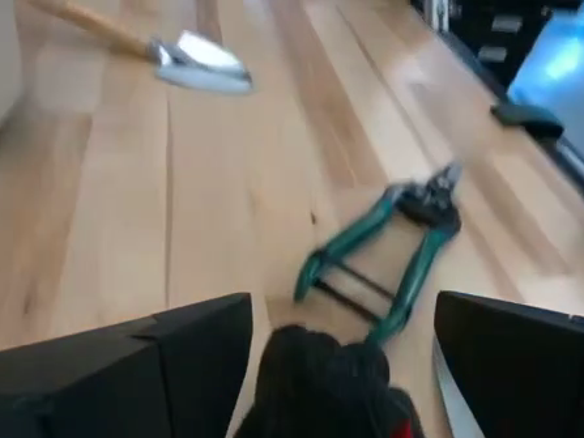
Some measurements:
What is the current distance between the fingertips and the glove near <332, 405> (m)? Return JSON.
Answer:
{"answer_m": 0.025}
